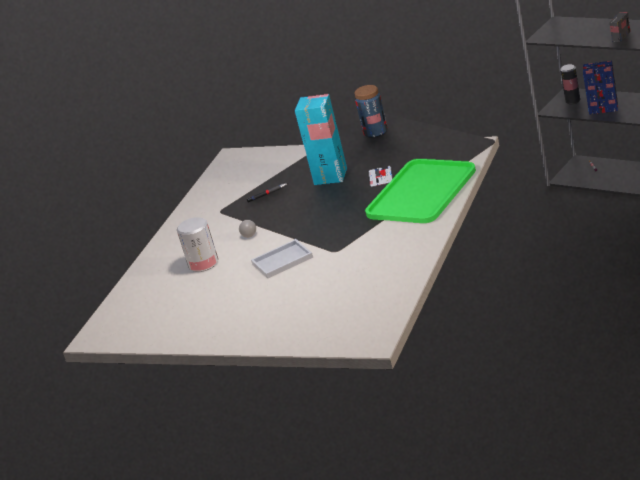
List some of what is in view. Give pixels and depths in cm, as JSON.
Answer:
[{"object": "tray", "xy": [421, 191], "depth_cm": 348.0}, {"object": "card", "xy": [380, 176], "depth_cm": 359.9}]

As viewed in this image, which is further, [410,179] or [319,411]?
[319,411]

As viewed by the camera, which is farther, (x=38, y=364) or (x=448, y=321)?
(x=38, y=364)

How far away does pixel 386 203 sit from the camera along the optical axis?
3468 mm

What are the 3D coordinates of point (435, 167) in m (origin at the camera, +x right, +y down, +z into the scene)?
(0.284, -0.179, 3.569)

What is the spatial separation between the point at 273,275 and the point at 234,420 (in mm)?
1252

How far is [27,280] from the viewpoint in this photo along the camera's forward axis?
553.7 cm

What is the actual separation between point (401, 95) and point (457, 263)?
1452 millimetres

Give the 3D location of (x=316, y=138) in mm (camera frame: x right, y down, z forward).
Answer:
(-9, -250, 3568)

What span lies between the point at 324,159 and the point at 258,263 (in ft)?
1.237

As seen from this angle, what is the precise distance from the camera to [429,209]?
3.396m

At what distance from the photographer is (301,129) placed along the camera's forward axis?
140.23 inches

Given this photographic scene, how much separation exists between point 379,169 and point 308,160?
0.181 metres

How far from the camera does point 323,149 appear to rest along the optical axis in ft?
11.748

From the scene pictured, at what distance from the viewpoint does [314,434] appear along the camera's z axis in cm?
430.1

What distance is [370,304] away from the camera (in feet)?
10.201

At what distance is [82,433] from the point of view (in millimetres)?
4578

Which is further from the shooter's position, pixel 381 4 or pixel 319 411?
pixel 381 4
